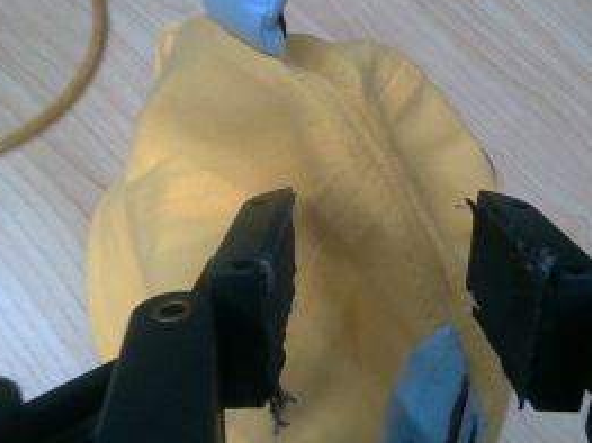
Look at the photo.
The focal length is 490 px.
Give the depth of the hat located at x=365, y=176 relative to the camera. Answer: 10.5cm
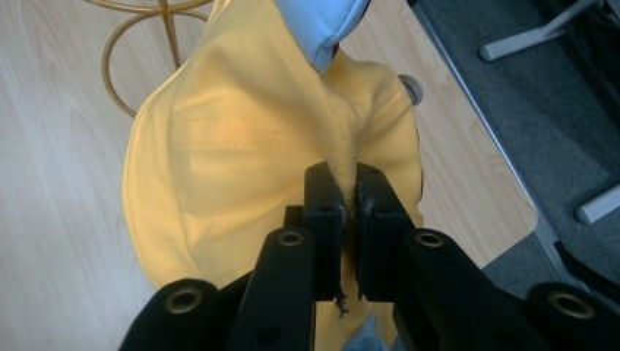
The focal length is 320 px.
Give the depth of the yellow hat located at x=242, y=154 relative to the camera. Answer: 13.1cm
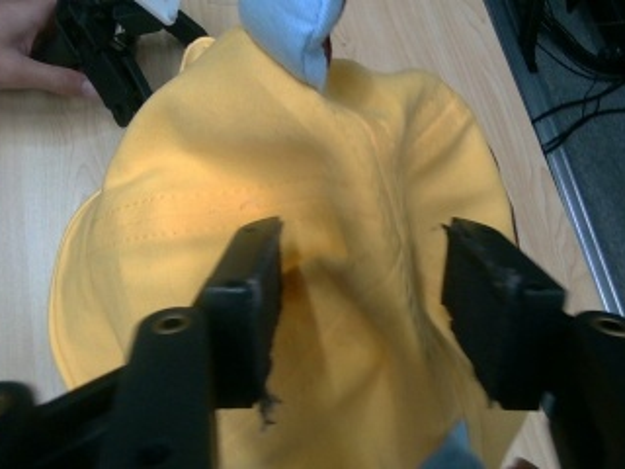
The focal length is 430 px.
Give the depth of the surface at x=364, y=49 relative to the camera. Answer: 46.3cm
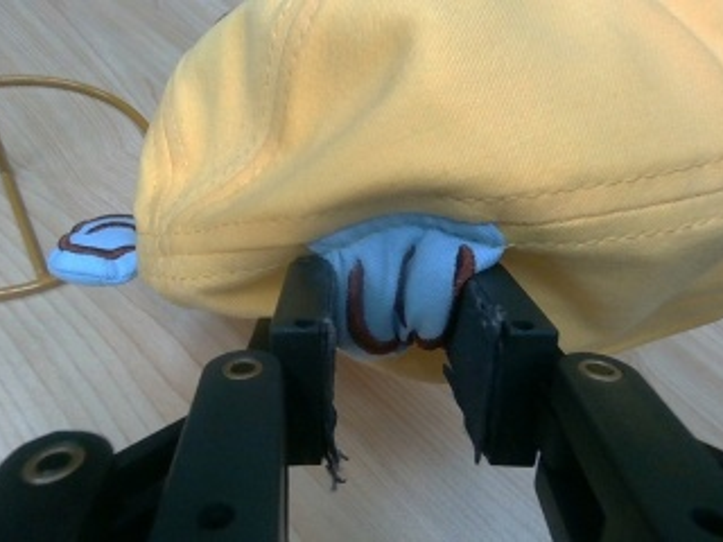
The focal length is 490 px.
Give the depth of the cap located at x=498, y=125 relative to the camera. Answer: 8.2cm
